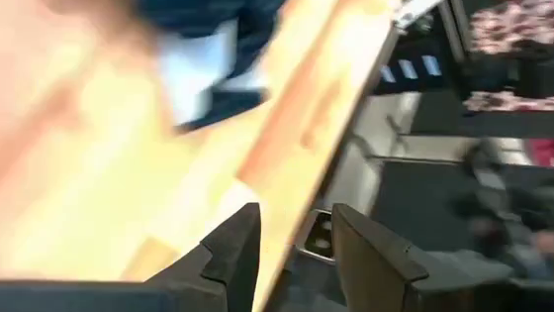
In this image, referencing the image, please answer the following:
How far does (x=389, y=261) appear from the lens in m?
0.07

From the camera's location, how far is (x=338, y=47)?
0.35 meters

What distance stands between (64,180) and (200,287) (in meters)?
0.16

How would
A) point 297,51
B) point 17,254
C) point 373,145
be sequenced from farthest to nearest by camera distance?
1. point 373,145
2. point 297,51
3. point 17,254

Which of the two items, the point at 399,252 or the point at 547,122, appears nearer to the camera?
the point at 399,252

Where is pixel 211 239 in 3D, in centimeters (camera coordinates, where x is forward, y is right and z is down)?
(7.5, -1.6, 2.0)

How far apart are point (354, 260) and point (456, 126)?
2177 millimetres

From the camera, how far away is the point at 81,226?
7.13 inches

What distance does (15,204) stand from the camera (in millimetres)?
159

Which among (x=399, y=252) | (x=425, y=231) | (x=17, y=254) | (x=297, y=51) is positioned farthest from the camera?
(x=425, y=231)

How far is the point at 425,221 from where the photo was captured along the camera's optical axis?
1.65 m

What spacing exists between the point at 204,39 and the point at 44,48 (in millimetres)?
100

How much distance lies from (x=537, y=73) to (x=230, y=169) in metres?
0.57

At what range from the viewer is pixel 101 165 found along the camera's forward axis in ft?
0.62

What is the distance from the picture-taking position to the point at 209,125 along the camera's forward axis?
0.786 feet

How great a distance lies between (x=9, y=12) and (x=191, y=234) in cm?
16.5

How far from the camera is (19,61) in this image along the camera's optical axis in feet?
0.52

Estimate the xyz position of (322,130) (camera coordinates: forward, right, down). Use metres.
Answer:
(0.335, 0.046, -0.027)

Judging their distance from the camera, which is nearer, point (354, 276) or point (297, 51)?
point (354, 276)

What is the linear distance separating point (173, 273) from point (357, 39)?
0.37 meters

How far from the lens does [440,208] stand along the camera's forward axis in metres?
1.64

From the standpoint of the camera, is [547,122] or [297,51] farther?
[547,122]

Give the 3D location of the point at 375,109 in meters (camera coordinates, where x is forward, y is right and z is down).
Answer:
(1.986, 0.603, -0.285)
